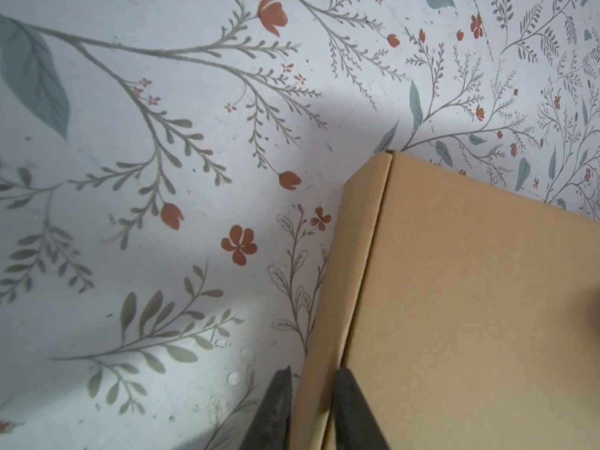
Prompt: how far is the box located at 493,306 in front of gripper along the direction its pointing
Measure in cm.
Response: 2.4 centimetres

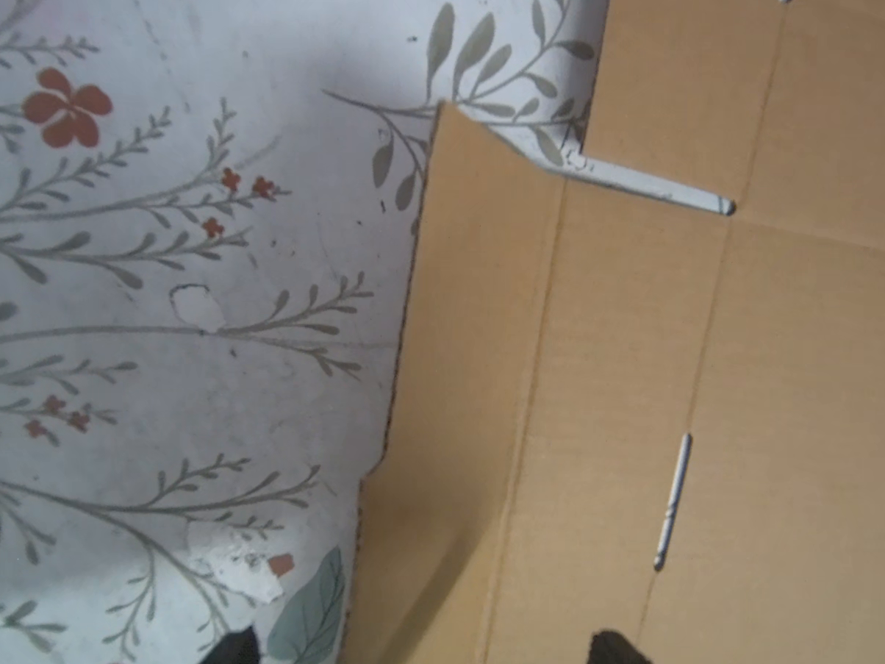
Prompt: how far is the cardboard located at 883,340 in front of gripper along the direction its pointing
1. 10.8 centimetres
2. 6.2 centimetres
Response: 2.

